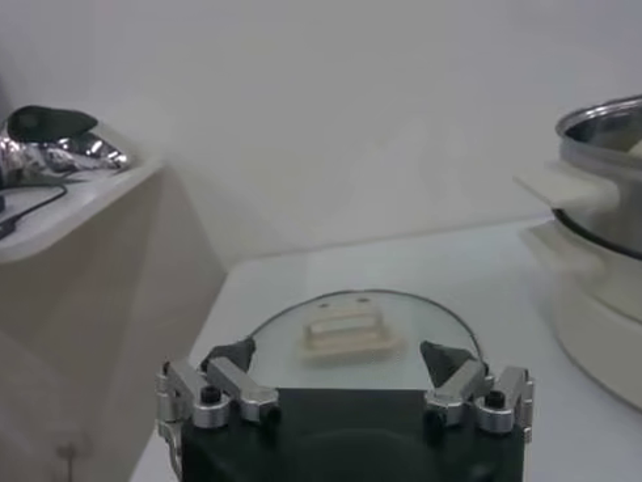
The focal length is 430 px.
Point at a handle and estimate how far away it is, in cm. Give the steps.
Pixel: (567, 187)
Edges: (525, 171), (615, 207)
Span in pixels = √((615 − 525)² + (207 − 171)²) = 97 px
Physical span ≈ 7.7 cm
Depth = focal length × physical span ÷ span in pixels = 430 × 7.7 ÷ 97 = 34.1 cm
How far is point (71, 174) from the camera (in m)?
0.63
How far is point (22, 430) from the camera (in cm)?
98.8
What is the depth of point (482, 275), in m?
0.59
